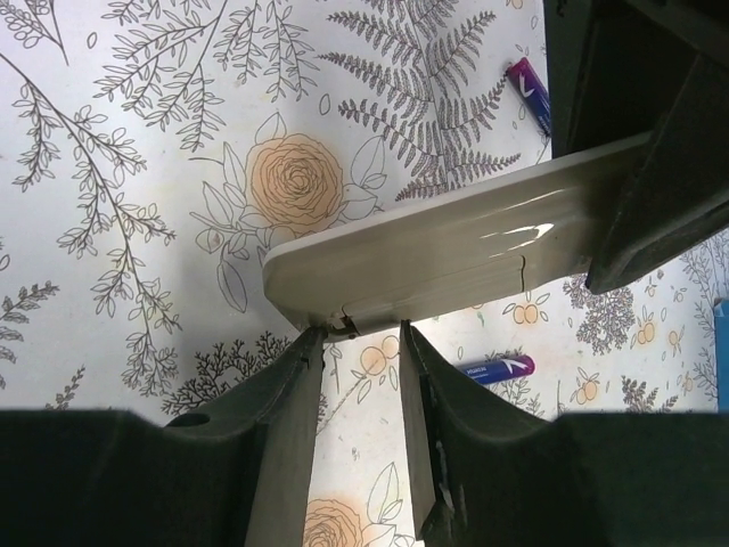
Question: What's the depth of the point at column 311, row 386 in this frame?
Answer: 4.6 inches.

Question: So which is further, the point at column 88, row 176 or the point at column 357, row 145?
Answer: The point at column 357, row 145.

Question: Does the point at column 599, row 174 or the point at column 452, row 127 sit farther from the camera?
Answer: The point at column 452, row 127.

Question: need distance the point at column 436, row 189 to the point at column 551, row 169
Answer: 3.5 inches.

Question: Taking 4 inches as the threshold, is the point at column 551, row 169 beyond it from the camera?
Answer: Yes.

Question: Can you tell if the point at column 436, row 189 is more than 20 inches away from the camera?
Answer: No.

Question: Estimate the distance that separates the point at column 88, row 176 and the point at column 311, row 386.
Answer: 4.2 inches.

